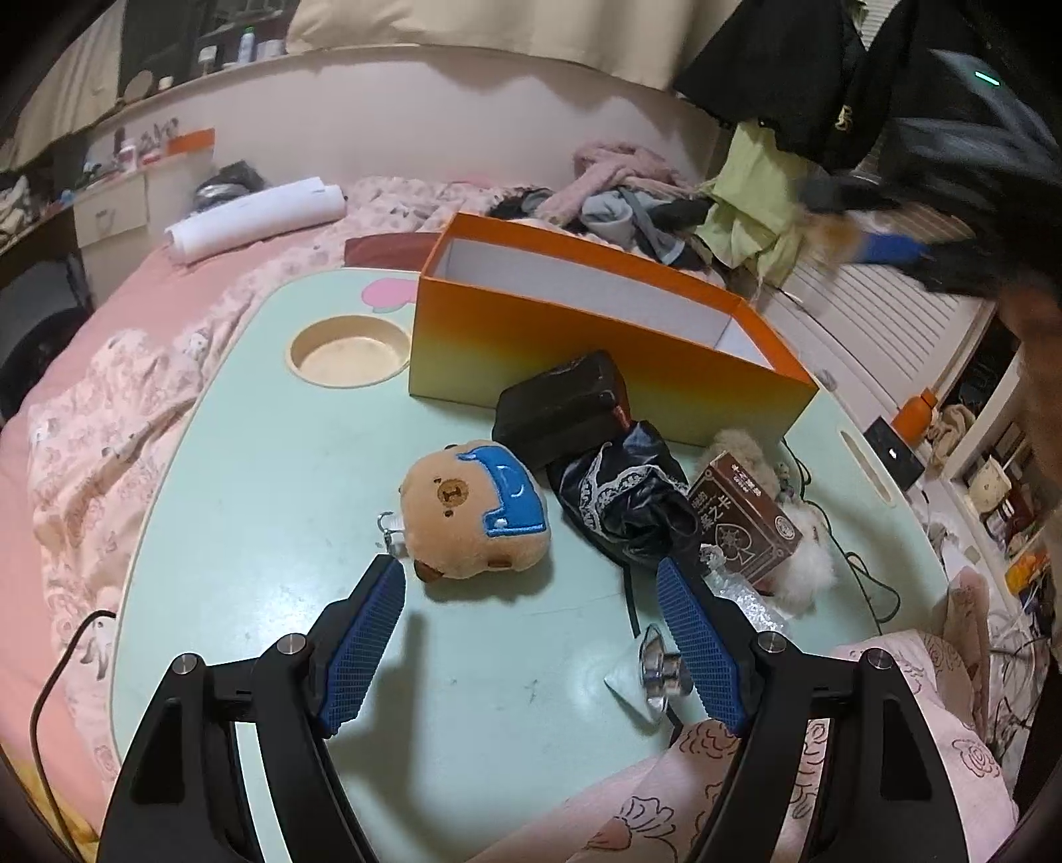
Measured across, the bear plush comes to 51 millimetres.
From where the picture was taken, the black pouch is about 165 millimetres away.
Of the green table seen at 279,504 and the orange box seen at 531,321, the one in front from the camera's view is the green table.
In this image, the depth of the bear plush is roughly 136 millimetres.
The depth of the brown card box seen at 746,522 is 161 millimetres.
